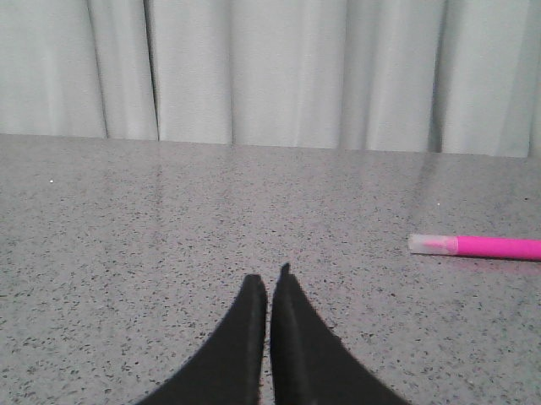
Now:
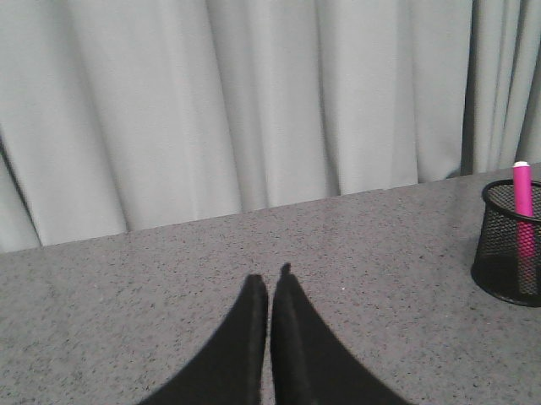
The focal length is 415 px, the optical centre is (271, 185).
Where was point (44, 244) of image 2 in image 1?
[161, 139]
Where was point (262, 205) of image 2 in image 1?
[358, 146]
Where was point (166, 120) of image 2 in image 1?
[288, 43]
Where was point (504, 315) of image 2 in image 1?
out of view
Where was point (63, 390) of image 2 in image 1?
[171, 214]
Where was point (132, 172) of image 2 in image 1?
[247, 90]
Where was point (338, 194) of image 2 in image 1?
[438, 151]
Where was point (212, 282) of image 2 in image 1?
[306, 182]
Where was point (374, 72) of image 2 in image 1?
[500, 23]
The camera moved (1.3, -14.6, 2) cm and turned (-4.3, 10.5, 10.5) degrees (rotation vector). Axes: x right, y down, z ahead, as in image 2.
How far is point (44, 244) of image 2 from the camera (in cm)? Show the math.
Same point in image 1: (161, 139)
Lens distortion: small
Corrected for the turn = (161, 139) rotated by (4.3, -10.5, -10.5) degrees = (63, 133)
Parallax in y = 133 - 244 = -111 px
Pixels from centre = 133 - 185 = -52 px
Depth = (focal length * move down - pixels from centre * move ahead) / parallax = (415 * (-14.6) - (-52) * 2) / (-111) = (-6059 - (-104)) / (-111) = -5955 / (-111) = 53.6 cm
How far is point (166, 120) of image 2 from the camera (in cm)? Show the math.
Same point in image 1: (288, 43)
Lens distortion: small
Corrected for the turn = (288, 43) rotated by (4.3, -10.5, -10.5) degrees = (181, 11)
Parallax in y = 11 - 120 = -109 px
Pixels from centre = 11 - 185 = -174 px
Depth = (focal length * move down - pixels from centre * move ahead) / parallax = (415 * (-14.6) - (-174) * 2) / (-109) = (-6059 - (-348)) / (-109) = -5711 / (-109) = 52.4 cm
